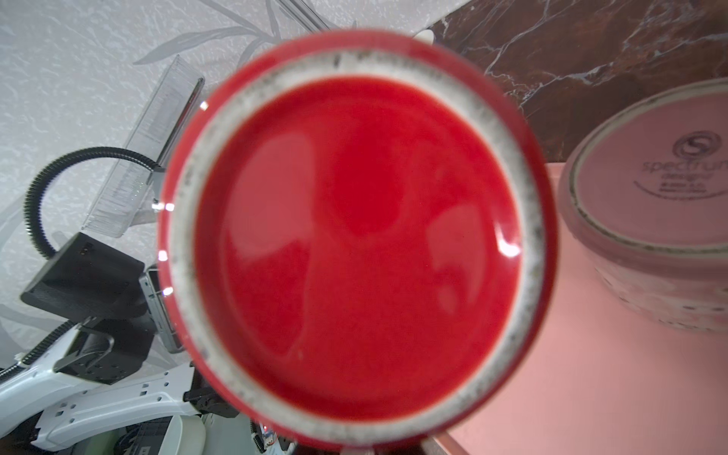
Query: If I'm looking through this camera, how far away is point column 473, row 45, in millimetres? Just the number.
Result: 414
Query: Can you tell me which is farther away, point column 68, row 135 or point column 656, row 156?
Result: point column 68, row 135
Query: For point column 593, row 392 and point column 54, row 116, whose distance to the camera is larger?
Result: point column 54, row 116
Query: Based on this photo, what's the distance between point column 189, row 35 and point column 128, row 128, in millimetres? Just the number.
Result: 237
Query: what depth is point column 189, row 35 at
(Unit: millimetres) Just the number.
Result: 580
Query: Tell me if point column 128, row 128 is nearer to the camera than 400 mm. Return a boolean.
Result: False
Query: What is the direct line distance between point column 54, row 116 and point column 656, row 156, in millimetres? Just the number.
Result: 827
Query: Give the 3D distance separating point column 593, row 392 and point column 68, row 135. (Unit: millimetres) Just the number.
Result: 854
